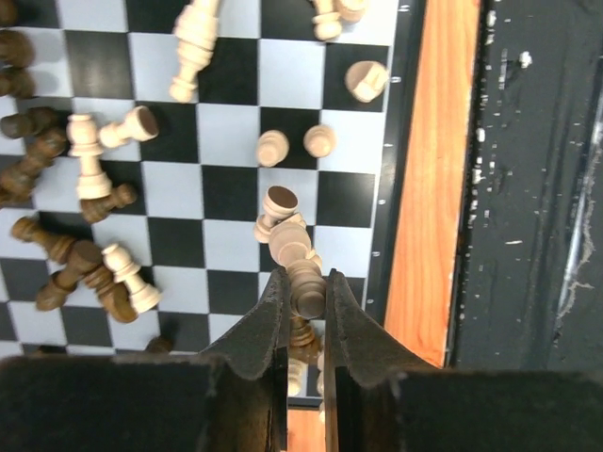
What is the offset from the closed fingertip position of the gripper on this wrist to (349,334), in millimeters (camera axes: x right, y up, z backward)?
(7, -5, 62)

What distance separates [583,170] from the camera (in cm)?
22.7

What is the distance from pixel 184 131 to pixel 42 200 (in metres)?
0.09

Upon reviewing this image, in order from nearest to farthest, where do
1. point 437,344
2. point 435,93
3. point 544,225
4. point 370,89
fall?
point 370,89
point 435,93
point 544,225
point 437,344

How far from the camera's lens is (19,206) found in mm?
236

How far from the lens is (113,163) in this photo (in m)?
0.22

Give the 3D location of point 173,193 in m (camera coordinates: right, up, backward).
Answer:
(-0.070, 0.018, -0.228)

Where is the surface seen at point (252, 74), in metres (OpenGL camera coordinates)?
(-0.024, 0.075, -0.203)

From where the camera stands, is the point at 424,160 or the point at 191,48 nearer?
the point at 191,48

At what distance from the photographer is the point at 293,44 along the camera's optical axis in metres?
0.20

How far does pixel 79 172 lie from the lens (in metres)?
0.23

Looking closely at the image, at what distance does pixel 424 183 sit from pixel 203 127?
12.7cm

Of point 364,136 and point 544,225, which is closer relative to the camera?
point 364,136

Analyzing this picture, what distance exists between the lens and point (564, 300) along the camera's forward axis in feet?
0.84

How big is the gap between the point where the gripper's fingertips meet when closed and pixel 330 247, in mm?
87

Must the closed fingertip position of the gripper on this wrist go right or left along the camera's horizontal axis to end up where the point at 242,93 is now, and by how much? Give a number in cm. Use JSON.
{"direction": "left", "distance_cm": 3.3}

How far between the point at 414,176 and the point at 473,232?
0.05 meters

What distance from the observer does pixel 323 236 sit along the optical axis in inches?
9.15

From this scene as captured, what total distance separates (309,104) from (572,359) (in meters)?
0.24

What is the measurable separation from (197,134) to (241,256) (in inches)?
2.88

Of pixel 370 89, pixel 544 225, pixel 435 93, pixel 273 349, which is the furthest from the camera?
pixel 544 225

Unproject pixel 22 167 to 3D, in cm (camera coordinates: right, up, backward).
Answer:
(-14.4, 3.0, -21.3)

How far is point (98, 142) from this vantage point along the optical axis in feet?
0.70

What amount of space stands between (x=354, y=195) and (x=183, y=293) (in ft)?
0.40

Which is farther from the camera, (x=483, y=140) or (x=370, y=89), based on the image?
(x=483, y=140)

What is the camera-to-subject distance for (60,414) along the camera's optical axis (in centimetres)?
3.2

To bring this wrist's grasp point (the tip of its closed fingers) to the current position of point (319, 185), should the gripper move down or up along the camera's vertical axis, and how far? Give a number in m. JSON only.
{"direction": "up", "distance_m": 0.041}
